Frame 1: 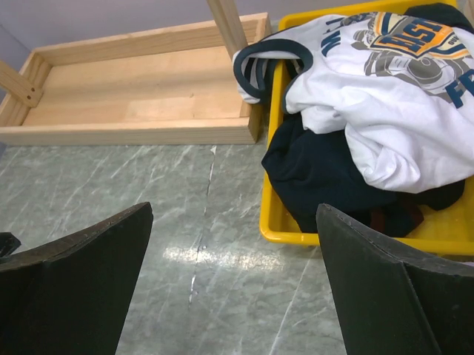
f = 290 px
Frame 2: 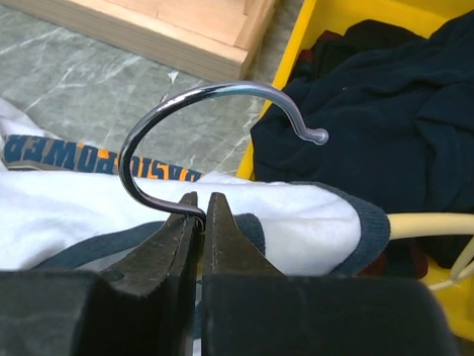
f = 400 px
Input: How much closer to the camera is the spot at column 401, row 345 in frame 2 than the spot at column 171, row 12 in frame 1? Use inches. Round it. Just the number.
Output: 22
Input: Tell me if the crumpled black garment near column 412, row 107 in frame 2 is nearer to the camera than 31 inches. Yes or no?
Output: yes
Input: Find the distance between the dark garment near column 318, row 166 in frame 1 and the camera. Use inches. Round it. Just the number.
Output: 12
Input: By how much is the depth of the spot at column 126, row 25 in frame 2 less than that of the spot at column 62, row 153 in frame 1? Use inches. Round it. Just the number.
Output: 8
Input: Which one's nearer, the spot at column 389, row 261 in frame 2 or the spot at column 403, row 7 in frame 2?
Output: spot at column 389, row 261 in frame 2
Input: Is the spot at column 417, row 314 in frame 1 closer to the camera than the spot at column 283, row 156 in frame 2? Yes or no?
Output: yes
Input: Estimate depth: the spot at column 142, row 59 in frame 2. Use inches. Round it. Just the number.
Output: 17
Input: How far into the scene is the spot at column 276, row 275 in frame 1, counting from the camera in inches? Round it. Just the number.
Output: 15
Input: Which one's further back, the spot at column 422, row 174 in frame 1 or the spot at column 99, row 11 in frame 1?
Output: spot at column 99, row 11 in frame 1
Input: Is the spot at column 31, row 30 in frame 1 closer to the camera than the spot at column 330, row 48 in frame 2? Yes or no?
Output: no
